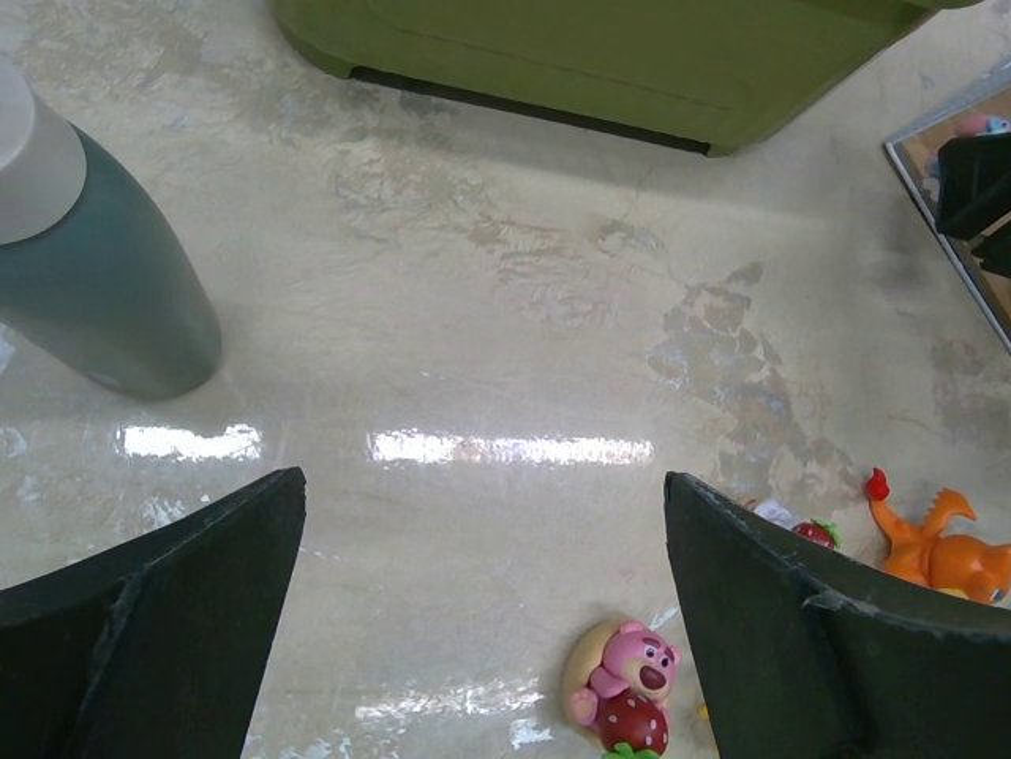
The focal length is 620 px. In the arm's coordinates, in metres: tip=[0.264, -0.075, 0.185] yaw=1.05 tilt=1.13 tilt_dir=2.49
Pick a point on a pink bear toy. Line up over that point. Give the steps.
Pink bear toy: at (640, 663)
Spot straight below the gripper: (402, 523)
Offset right in the image: about 0.111 m
Offset up in the image: about -0.064 m
Image right, in the arm's axes = (cos(yaw), sin(yaw)) = (cos(1.05), sin(1.05)) = (0.498, 0.867)
Image up, in the arm's axes = (-sin(yaw), cos(yaw)) = (-0.867, 0.498)
Move = offset right * image right + offset up * image up = 0.111 * (0.498, 0.867) + (-0.064) * (-0.867, 0.498) = (0.111, 0.064) m
Goal = tip + move = (0.264, -0.075) + (0.111, 0.064) = (0.375, -0.011) m
Length of the move = sqrt(0.111^2 + 0.064^2) = 0.128 m
Already lined up (within 0.02 m)? 0.128 >= 0.02, so no
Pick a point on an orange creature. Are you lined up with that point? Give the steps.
Orange creature: at (956, 565)
Spot straight below the gripper: (402, 523)
Offset right in the image: about 0.307 m
Offset up in the image: about -0.021 m
Image right, in the arm's axes = (cos(yaw), sin(yaw)) = (cos(1.05), sin(1.05)) = (0.498, 0.867)
Image up, in the arm's axes = (-sin(yaw), cos(yaw)) = (-0.867, 0.498)
Move = offset right * image right + offset up * image up = 0.307 * (0.498, 0.867) + (-0.021) * (-0.867, 0.498) = (0.171, 0.256) m
Goal = tip + move = (0.264, -0.075) + (0.171, 0.256) = (0.435, 0.181) m
Length of the move = sqrt(0.171^2 + 0.256^2) = 0.308 m
Lined up (within 0.02 m)? 0.308 >= 0.02, so no
